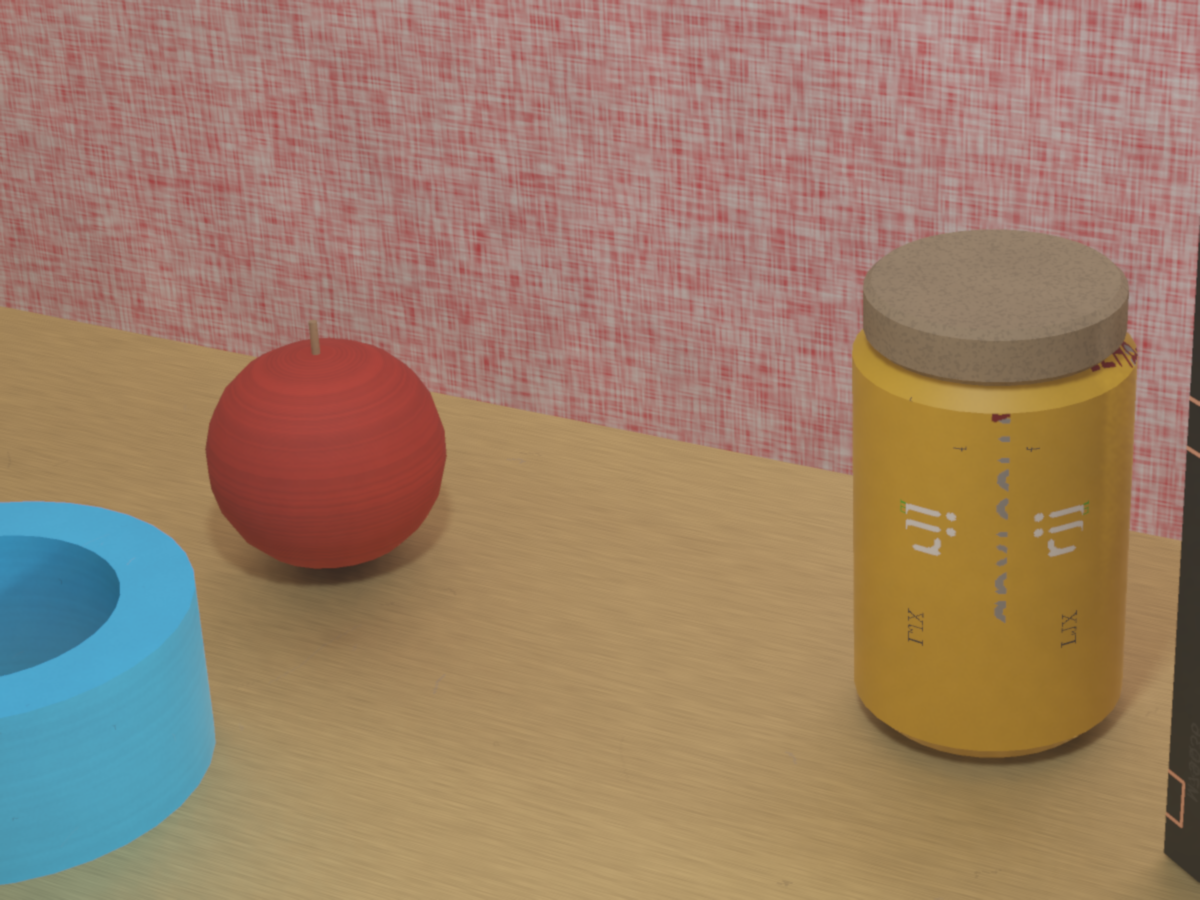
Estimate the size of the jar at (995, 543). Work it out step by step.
Actual size ~ 13.6 cm
Endpoints: (995, 229), (995, 757)
Apparent size = 757 - 229 = 528 px
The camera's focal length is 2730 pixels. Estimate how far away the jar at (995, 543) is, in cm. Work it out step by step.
Depth = focal length * actual size / apparent size = 2730 * 13.6 / 528 = 70.3 cm
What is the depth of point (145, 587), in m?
0.715
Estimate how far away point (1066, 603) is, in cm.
68.7
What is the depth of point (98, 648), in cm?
68.9
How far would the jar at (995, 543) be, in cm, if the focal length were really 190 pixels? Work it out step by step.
Depth = focal length * actual size / apparent size = 190 * 13.6 / 528 = 4.9 cm
